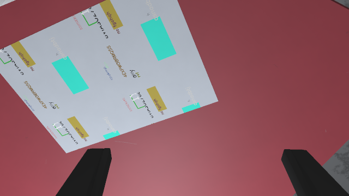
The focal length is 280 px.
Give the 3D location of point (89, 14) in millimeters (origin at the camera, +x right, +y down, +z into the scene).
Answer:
(-118, -116, 383)

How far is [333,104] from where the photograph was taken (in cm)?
45.2

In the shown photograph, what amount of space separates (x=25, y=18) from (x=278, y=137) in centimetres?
44.3

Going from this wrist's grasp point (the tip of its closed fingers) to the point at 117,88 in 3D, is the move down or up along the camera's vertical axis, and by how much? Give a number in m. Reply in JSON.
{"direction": "up", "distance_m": 0.036}

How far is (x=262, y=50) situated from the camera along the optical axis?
40.6cm

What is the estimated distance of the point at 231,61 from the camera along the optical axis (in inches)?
16.36

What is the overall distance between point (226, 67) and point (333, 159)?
1474 mm

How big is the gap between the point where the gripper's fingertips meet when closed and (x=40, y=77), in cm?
39.9

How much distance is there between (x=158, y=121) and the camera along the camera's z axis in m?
0.47

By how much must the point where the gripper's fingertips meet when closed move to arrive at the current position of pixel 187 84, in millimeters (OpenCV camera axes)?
(12, -42, 331)

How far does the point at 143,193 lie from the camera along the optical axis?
0.57 metres

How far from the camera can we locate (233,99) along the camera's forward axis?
450 mm

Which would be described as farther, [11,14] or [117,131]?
[117,131]

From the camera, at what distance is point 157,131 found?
486 mm

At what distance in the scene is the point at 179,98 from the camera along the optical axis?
1.478ft

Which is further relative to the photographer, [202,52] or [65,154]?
[65,154]

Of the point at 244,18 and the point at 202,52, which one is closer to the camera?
the point at 244,18

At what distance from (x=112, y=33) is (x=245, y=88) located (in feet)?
0.72

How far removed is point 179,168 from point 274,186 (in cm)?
19.5

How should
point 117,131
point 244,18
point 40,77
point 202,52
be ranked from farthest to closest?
point 117,131, point 40,77, point 202,52, point 244,18

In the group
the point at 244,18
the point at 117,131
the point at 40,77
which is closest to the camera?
the point at 244,18

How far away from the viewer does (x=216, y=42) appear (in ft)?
1.31

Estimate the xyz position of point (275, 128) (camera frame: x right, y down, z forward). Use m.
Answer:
(0.175, 0.053, 0.479)

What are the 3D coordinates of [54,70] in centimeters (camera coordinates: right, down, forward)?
(-18.6, -4.2, 42.8)

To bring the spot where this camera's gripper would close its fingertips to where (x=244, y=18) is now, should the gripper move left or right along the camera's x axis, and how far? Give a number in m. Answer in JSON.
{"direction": "right", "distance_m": 0.088}

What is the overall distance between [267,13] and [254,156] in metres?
0.26

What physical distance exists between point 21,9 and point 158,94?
0.23 m
